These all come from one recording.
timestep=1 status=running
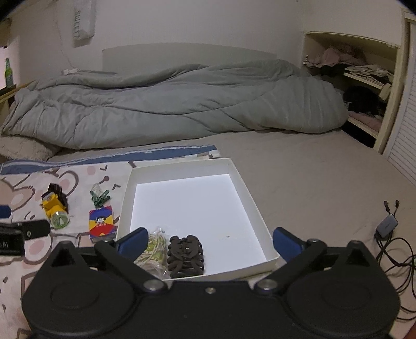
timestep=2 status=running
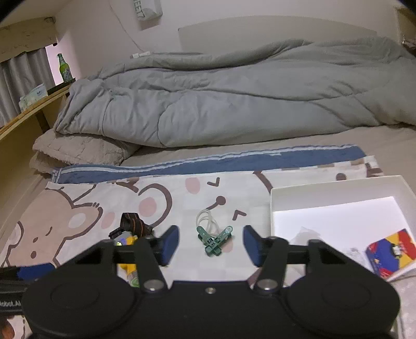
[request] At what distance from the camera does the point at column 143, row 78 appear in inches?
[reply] approximately 24.0 inches
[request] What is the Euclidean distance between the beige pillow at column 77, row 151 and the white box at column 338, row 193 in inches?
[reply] approximately 27.2 inches
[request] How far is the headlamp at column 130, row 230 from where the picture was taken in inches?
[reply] approximately 10.5 inches
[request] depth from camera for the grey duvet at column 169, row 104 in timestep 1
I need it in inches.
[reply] approximately 28.2 inches
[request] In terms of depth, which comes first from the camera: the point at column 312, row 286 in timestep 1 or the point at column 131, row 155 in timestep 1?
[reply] the point at column 312, row 286 in timestep 1
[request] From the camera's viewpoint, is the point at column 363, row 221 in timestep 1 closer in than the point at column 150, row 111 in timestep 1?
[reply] yes
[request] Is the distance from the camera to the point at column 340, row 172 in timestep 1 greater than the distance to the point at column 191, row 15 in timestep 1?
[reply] no
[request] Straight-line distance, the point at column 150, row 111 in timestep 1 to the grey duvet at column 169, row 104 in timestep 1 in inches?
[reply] approximately 3.2 inches
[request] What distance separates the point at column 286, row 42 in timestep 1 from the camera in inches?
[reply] approximately 41.7 inches
